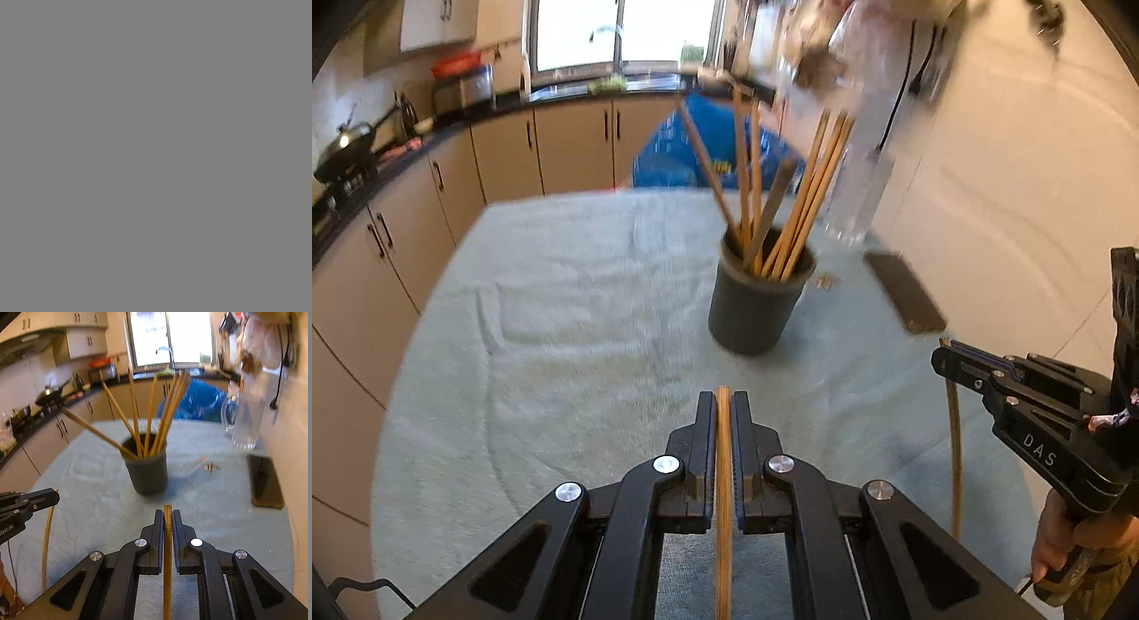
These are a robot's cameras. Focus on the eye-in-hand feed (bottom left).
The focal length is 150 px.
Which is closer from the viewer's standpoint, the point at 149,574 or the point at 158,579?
the point at 149,574

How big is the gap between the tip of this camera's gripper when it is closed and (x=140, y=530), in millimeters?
130

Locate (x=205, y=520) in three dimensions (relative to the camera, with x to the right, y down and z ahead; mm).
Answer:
(90, 94, 229)

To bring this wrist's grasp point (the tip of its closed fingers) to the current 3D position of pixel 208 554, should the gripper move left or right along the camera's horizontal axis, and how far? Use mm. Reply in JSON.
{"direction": "right", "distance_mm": 17}

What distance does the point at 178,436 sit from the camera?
44.0 cm

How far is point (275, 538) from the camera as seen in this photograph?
16.7cm

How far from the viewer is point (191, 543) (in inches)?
2.88

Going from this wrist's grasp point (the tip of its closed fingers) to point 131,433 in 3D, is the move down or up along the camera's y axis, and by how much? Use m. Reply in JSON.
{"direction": "up", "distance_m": 0.105}

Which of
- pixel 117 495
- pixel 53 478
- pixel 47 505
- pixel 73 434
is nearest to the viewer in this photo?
pixel 47 505

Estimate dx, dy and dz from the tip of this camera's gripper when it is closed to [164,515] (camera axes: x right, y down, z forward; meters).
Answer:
(-0.003, -0.006, -0.016)

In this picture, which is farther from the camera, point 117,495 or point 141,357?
point 141,357

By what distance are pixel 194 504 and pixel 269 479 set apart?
191 millimetres

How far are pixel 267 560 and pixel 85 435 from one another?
2.252 feet

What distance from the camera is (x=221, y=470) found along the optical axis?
0.31 meters

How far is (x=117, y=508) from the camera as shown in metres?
0.28

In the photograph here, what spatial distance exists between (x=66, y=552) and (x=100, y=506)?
0.403ft

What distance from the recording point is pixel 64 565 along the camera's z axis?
18.4cm

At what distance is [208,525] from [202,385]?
0.69 m

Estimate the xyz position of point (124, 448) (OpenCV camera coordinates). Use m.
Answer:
(-0.047, -0.028, 0.228)

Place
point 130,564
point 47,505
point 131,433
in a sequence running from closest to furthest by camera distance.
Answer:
point 130,564 < point 47,505 < point 131,433

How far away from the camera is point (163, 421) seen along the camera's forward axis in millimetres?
235

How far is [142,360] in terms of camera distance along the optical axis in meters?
1.70

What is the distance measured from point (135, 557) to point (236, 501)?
249 mm

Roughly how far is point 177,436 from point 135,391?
1.23m

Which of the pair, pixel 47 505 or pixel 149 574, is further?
pixel 47 505

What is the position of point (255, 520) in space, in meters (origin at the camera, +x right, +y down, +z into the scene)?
(0.185, 0.098, 0.206)

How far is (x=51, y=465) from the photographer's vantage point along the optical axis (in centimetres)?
42.9
